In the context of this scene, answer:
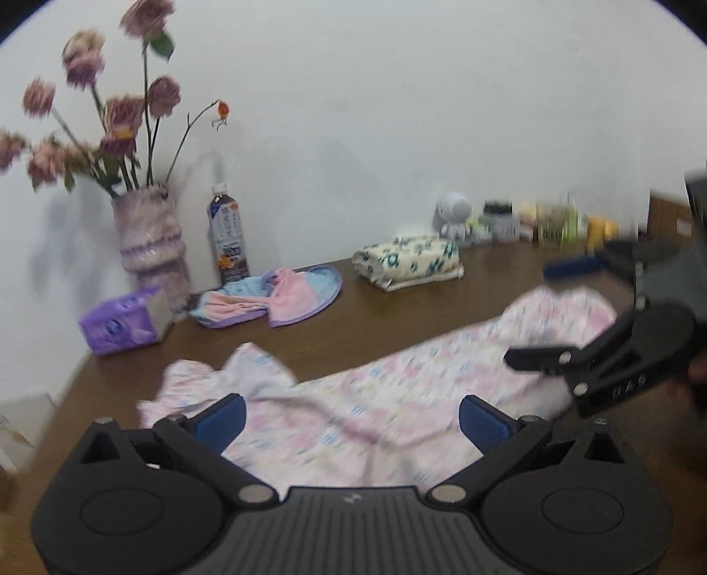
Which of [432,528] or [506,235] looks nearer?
[432,528]

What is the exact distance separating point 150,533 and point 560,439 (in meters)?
0.101

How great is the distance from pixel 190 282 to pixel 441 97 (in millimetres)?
750

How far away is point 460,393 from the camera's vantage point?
268mm

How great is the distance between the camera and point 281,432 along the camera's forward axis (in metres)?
0.257

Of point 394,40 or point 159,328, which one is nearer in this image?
point 159,328

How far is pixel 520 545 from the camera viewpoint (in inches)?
1.62

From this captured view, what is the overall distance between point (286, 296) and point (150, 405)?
0.281m

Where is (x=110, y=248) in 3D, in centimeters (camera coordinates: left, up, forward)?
(52.7, 15.4, 55.6)

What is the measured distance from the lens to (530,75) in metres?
0.700

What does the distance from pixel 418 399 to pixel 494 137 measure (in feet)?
2.696

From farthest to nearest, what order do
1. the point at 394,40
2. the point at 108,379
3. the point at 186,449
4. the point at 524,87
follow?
1. the point at 524,87
2. the point at 394,40
3. the point at 108,379
4. the point at 186,449

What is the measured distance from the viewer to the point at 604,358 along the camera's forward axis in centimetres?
14.9

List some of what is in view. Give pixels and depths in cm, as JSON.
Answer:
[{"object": "tabletop", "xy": [398, 305], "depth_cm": 47.6}, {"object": "floral garment", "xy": [376, 398], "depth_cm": 27.7}]

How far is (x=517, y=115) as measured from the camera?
0.745 metres

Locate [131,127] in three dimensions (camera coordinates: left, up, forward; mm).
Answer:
(337, 292, 349)

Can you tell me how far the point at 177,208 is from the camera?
0.586 meters

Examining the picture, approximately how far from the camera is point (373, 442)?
0.753 ft
